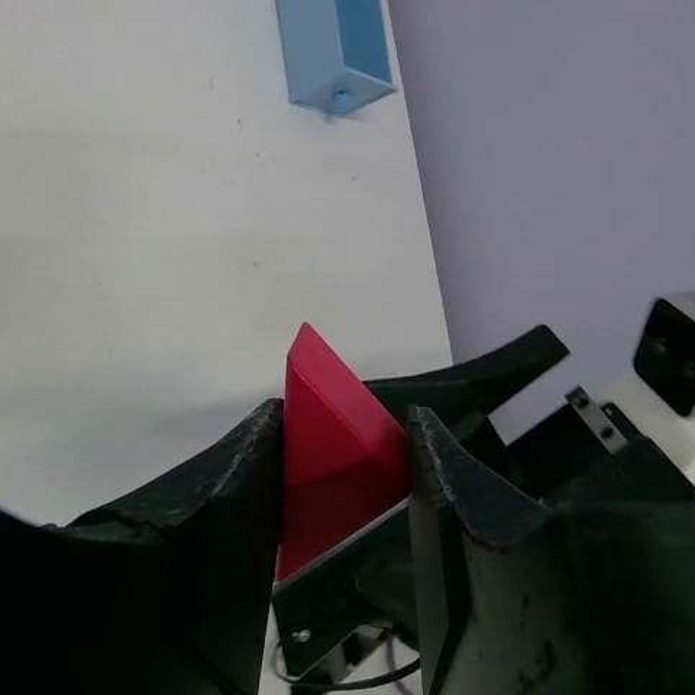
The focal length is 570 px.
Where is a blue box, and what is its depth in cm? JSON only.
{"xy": [335, 49], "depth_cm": 49.7}
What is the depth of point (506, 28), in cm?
63.6
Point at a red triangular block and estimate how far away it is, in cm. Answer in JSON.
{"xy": [345, 471], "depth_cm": 12.8}
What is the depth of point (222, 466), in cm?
9.7
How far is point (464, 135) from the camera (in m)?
0.689
